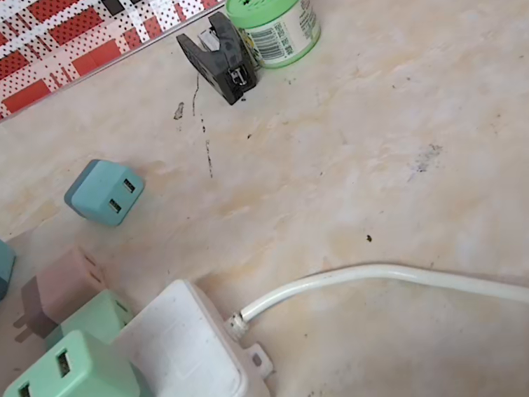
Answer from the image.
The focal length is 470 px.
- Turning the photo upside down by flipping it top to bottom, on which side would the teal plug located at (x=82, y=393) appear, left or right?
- left
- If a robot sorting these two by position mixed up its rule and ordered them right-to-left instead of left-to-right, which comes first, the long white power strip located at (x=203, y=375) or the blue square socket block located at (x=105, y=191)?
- the long white power strip
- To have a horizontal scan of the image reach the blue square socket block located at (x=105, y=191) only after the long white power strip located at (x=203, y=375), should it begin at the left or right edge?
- right
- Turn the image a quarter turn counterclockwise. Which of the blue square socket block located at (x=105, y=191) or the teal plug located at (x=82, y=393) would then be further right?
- the teal plug
